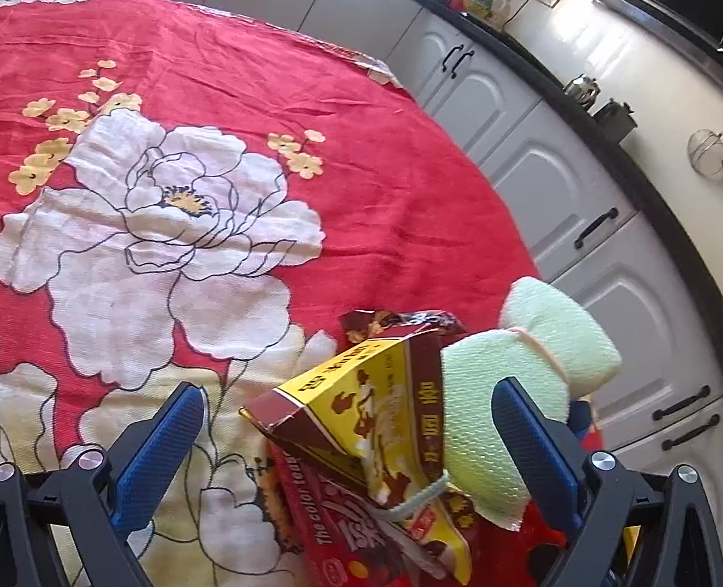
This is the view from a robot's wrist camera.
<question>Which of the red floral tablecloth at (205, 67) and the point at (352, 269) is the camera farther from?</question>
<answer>The red floral tablecloth at (205, 67) is more distant.</answer>
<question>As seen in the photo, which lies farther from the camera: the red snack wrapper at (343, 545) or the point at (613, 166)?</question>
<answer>It would be the point at (613, 166).</answer>
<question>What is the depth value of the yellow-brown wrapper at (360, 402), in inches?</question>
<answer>Roughly 3.6 in.</answer>
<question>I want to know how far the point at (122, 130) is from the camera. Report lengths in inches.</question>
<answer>6.0 in or so.</answer>
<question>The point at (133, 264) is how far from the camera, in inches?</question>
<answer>It's roughly 5.1 in from the lens.</answer>
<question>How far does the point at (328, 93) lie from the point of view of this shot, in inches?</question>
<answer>Close to 12.4 in.</answer>
